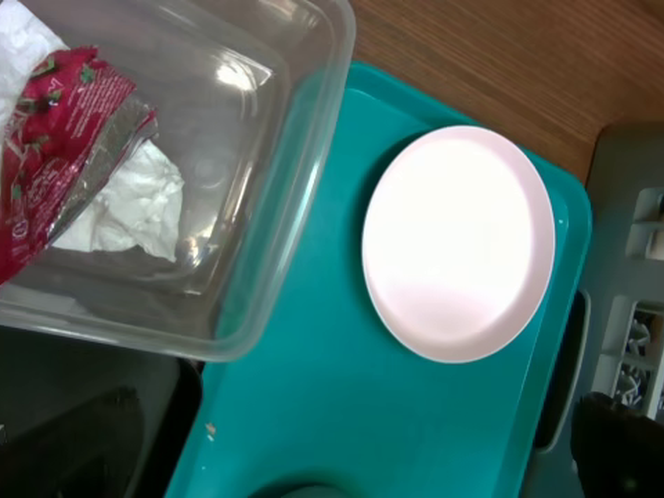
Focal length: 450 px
(1) From where the camera sits, does point <554, 317> lie nearer than point <210, 248>? Write 1 for yes and 0 for no.
Solution: 0
(2) How much more distant than point <253, 410> is point <646, 140>? Tell me briefly.
Solution: Looks like 61 millimeters.
(3) Please report the distance between the lens and point <649, 249>. Tell me briefly.
Solution: 357 millimeters, roughly.
(4) Relative to the camera, is point <213, 47> farther off than point <58, 158>? Write 1 for yes and 0 for no.
Solution: 1
(5) Estimate the distance that separates point <253, 410> and point <646, 140>. Answer in a sentence.
Solution: I'd say 403 millimeters.
(6) Point <58, 158> and point <649, 249>: distance? Answer in a sentence.
Solution: I'd say 418 millimeters.
